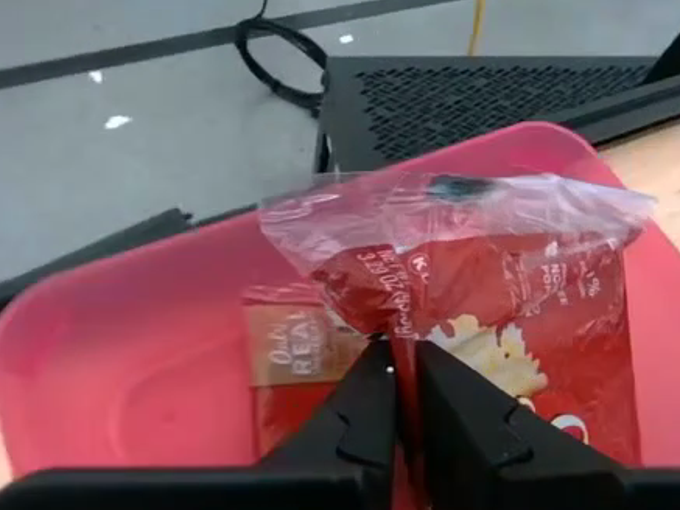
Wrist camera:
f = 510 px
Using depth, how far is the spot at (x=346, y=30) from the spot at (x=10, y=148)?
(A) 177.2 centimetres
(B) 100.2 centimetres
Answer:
(B) 100.2 centimetres
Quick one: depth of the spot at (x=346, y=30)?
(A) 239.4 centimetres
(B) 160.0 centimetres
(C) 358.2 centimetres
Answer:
(B) 160.0 centimetres
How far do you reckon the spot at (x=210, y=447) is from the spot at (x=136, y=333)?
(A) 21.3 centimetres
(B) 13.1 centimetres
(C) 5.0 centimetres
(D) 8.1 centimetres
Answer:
(C) 5.0 centimetres
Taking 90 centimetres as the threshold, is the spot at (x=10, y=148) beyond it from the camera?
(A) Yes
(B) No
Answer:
(A) Yes
